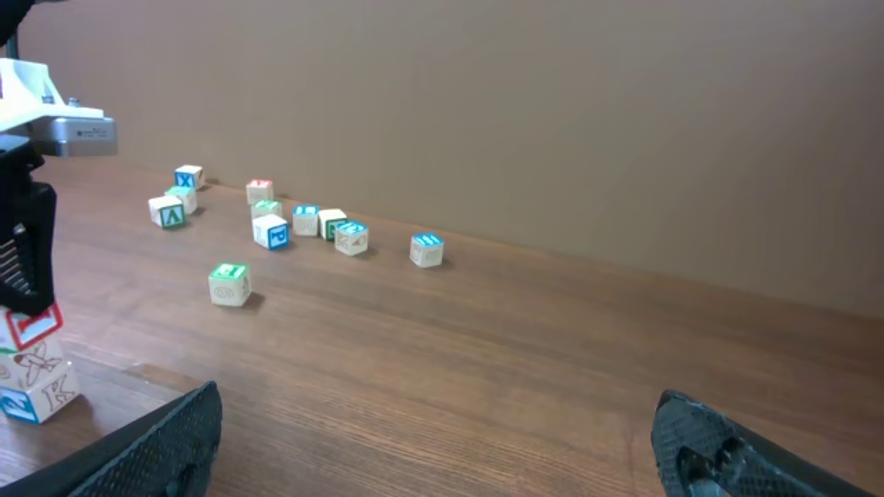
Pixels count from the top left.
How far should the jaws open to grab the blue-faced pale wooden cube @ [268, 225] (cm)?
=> About 4 cm.
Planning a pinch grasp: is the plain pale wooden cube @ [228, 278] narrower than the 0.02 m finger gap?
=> Nope.
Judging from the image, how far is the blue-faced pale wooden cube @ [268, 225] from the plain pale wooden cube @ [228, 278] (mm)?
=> About 129 mm.
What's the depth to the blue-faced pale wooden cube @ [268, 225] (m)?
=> About 0.54 m.
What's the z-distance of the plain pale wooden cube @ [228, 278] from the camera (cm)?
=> About 42 cm.
